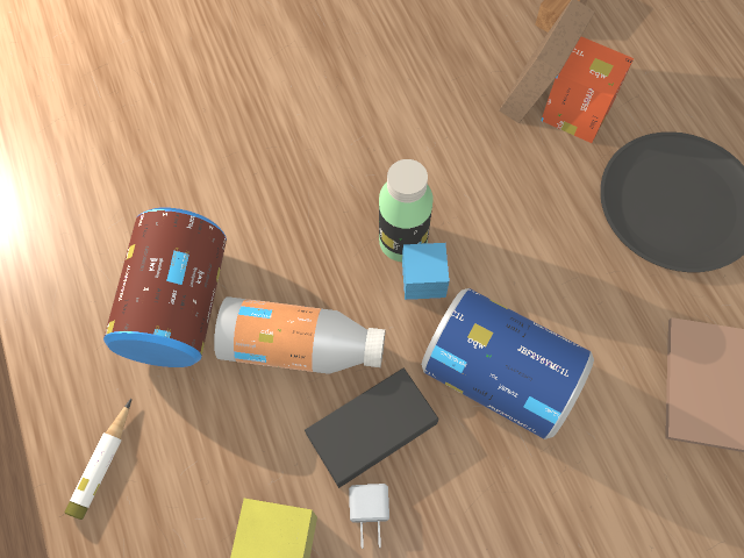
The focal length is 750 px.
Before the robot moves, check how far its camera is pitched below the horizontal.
Roughly 67°
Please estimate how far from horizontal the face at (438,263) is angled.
Roughly 0°
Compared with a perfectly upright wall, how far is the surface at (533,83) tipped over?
Roughly 0°
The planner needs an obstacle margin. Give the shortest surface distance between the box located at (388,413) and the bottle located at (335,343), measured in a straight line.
Roughly 0.4 inches
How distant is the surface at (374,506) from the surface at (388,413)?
Roughly 2.7 inches
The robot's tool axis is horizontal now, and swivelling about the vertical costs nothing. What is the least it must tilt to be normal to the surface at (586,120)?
Roughly 0°
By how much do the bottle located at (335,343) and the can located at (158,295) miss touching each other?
Roughly 0.4 inches
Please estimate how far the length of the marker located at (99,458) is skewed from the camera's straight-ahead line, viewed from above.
Roughly 21°
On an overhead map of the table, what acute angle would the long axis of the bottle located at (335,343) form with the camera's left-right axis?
Roughly 8°
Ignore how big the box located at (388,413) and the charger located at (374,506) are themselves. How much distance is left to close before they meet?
Roughly 0.2 inches
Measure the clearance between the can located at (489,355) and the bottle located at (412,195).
Roughly 2.3 inches
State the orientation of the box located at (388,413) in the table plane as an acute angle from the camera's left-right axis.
Roughly 33°
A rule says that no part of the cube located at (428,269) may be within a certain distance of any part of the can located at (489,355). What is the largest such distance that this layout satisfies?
Roughly 0.6 inches
